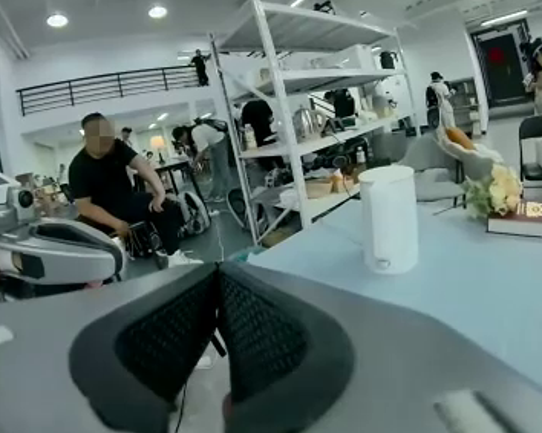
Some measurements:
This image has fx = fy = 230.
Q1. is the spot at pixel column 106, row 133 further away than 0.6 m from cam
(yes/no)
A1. yes

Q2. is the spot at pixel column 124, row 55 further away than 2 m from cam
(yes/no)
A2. yes

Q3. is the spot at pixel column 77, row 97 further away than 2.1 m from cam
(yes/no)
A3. yes

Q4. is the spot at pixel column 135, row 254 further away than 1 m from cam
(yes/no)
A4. yes

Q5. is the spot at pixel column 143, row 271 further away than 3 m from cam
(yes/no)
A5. no

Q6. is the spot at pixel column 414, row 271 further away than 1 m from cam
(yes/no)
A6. no

